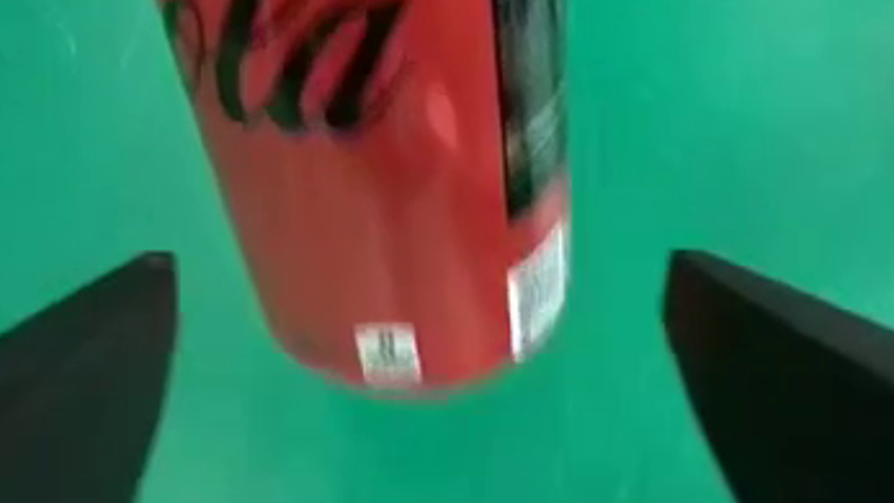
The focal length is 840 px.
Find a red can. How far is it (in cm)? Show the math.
Position in the image: (354, 55)
Edges: (173, 44), (557, 36)
Size in the image = sqrt((557 - 173)**2 + (44 - 36)**2) = 384 px
Actual size ~ 5.3 cm
Depth = focal length * actual size / size in the image = 840 * 5.3 / 384 = 11.6 cm
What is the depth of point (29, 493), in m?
0.07
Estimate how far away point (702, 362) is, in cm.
9.9
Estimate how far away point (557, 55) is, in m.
0.12
